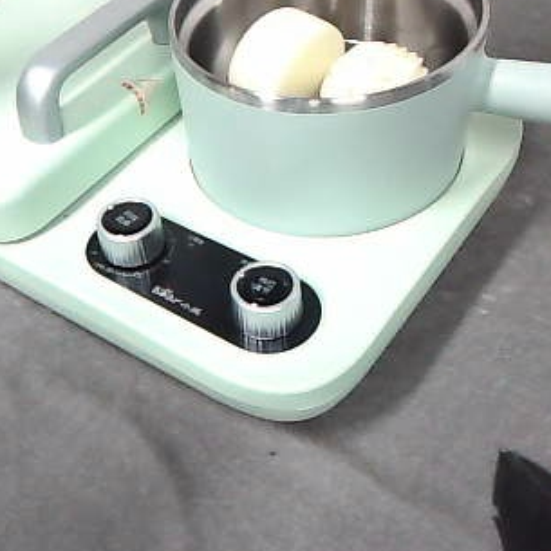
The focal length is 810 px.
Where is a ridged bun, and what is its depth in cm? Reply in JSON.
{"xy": [371, 71], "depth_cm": 39.7}
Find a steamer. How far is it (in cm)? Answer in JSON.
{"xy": [338, 125], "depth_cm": 36.6}
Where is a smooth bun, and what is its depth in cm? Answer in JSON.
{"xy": [284, 53], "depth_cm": 41.4}
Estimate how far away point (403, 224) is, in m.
0.418
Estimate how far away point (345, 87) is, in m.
0.405
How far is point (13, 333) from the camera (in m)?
0.467
